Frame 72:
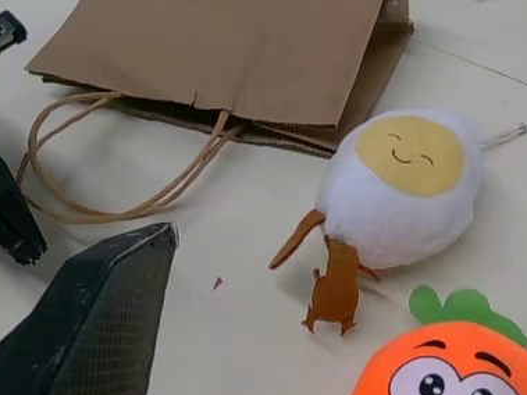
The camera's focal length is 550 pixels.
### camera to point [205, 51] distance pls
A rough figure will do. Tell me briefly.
319 mm.

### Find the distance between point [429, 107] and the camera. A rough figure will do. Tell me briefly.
323 mm from the camera.

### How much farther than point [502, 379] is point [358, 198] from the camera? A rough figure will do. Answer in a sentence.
Depth difference is 58 mm.

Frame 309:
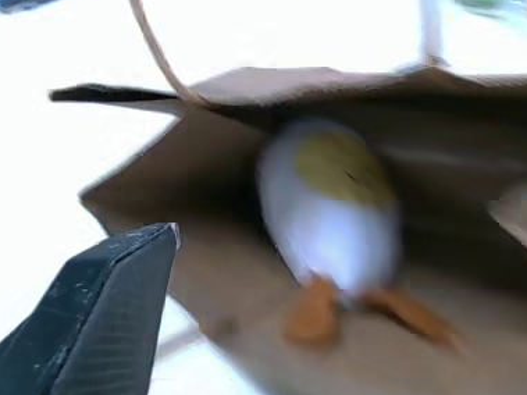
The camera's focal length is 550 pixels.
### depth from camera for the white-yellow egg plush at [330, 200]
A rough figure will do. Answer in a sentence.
I'd estimate 243 mm.

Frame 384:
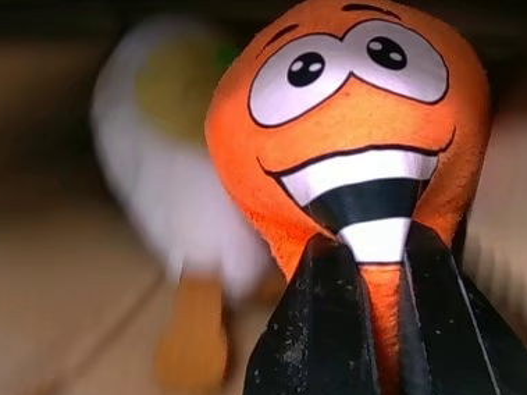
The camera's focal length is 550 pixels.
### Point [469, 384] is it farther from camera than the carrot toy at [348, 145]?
no

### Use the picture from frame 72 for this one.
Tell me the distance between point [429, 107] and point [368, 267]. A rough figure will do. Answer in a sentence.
It's about 137 mm.

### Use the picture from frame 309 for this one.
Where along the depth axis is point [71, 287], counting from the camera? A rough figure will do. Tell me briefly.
74 mm, roughly.

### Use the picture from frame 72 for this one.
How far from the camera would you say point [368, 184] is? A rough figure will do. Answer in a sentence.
I'd say 218 mm.

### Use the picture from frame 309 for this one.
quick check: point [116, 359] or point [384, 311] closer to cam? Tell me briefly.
point [116, 359]

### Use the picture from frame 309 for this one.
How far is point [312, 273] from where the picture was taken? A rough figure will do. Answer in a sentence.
The depth is 236 mm.

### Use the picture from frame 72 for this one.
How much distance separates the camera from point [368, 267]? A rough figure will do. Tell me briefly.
Around 230 mm.

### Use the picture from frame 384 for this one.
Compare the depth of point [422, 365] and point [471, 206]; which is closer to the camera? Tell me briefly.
Looks like point [422, 365].

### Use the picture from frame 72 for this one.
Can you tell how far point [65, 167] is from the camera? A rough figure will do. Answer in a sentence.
It's roughly 309 mm from the lens.

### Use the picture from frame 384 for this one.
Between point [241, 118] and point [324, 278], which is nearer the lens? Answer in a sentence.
It's point [324, 278].

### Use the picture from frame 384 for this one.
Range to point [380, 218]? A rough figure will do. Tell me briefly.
Maybe 85 mm.

